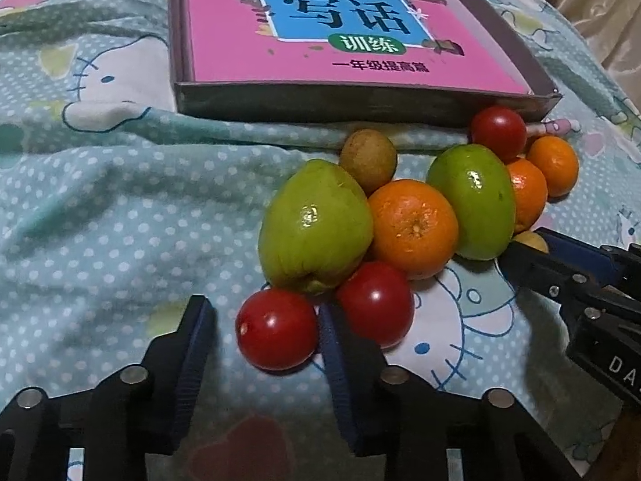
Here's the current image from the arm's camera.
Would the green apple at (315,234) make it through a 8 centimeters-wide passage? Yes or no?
yes
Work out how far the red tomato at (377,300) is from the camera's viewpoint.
It's 11.5 centimeters away.
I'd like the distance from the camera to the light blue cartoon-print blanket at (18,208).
Maybe 12.0 centimeters.
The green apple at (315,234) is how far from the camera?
Close to 11.6 centimeters.
